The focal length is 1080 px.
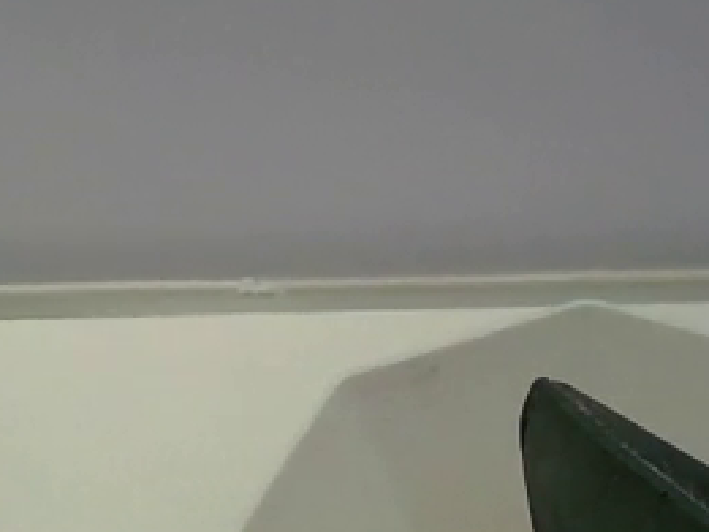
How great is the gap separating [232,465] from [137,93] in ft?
0.81

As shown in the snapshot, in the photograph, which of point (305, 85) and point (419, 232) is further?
point (419, 232)

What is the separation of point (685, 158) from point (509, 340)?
37.8 centimetres

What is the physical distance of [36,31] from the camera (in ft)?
2.16

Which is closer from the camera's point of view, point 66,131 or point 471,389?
point 471,389

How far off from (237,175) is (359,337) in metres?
0.14

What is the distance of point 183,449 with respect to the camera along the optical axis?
69.7 centimetres

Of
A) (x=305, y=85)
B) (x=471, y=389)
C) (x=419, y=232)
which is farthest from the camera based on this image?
(x=419, y=232)

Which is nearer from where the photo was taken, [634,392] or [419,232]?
[634,392]

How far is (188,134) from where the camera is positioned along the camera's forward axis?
710mm

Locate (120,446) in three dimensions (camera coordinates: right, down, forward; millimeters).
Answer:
(-156, 120, 704)

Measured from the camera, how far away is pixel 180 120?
0.70 meters

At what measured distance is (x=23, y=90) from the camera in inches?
27.33

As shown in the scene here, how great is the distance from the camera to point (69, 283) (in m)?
0.83

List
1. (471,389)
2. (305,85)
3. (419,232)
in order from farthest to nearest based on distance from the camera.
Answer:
(419,232), (305,85), (471,389)

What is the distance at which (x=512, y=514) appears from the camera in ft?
1.29

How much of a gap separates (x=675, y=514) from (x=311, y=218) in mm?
663

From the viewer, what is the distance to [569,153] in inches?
27.37

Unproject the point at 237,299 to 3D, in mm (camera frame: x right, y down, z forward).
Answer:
(-87, 25, 794)

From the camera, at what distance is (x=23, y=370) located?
30.07 inches

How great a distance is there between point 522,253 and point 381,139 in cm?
13.8

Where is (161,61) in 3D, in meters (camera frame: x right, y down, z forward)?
(-0.122, -0.129, 0.669)

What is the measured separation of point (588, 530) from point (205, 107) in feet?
1.96
